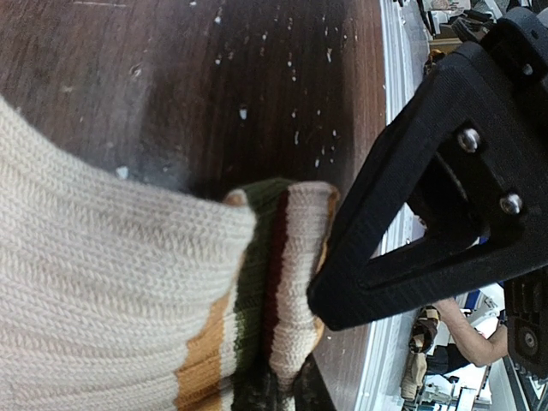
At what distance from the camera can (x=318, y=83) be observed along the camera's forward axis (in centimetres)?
11.9

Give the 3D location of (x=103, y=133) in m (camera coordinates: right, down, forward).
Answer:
(-0.035, -0.016, 0.048)

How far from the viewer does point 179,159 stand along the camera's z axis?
64mm

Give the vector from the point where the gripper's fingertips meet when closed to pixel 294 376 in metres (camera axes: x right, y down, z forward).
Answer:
(0.003, -0.005, -0.017)

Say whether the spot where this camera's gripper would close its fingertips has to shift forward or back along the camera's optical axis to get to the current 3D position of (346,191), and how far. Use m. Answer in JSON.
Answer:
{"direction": "forward", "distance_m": 0.056}

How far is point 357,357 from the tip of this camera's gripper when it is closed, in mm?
131

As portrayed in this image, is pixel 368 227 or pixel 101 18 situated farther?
pixel 368 227

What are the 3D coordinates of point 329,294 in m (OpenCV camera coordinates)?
(0.013, 0.022, 0.076)

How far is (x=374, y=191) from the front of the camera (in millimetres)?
70

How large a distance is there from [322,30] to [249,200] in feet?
0.327

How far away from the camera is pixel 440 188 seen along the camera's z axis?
111mm

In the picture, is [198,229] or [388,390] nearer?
[198,229]

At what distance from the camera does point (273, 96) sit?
9.3cm

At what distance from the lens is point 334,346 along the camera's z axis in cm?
15.2

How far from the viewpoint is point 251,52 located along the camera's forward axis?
8.1 cm

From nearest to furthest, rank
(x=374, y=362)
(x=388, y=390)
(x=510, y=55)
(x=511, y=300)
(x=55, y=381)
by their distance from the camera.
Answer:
(x=55, y=381), (x=510, y=55), (x=511, y=300), (x=374, y=362), (x=388, y=390)

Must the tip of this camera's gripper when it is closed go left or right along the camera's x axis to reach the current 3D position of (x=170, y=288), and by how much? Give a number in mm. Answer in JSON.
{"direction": "left", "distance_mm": 22}

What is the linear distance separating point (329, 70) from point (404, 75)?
22.4 cm

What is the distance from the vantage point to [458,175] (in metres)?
0.073

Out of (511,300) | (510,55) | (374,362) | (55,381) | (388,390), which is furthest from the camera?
(388,390)

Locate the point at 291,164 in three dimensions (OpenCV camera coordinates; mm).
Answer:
(4, -18, 104)

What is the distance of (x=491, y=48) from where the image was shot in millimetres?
61

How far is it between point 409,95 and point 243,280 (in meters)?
0.326

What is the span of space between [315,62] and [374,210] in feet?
0.267

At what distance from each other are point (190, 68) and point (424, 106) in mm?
59

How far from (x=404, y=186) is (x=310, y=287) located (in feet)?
0.120

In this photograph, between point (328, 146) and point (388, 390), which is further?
point (388, 390)
